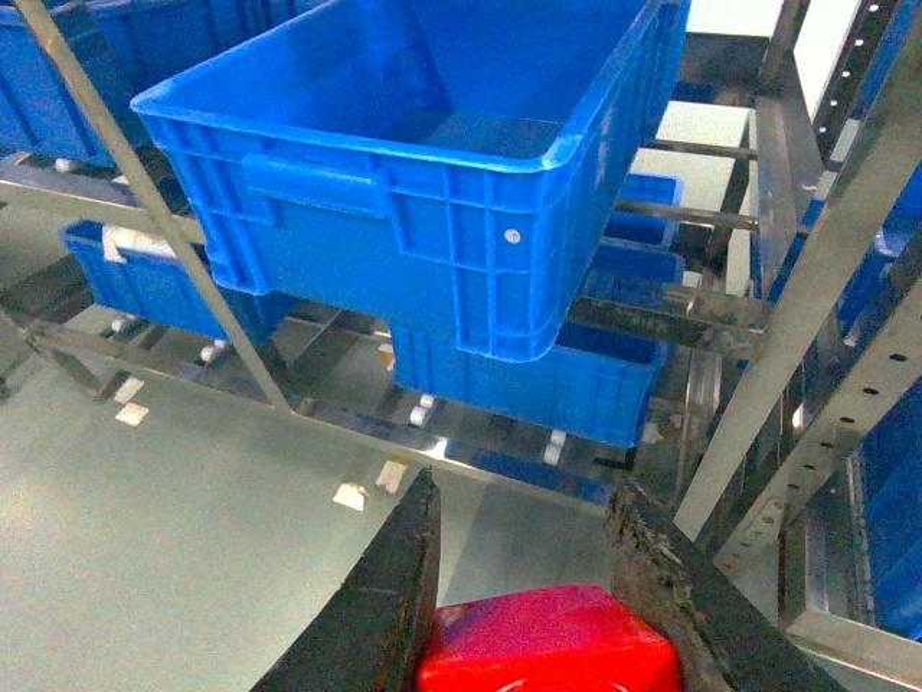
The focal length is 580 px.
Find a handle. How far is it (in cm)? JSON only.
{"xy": [290, 180], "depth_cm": 37.9}
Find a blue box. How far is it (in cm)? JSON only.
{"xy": [421, 173], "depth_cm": 35.3}
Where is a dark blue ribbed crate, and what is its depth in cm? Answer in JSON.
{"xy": [591, 388], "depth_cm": 83.2}
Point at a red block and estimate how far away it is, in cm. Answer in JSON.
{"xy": [562, 637], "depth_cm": 7.1}
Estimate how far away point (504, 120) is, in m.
0.734
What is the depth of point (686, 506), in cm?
74.7
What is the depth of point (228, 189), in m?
0.431
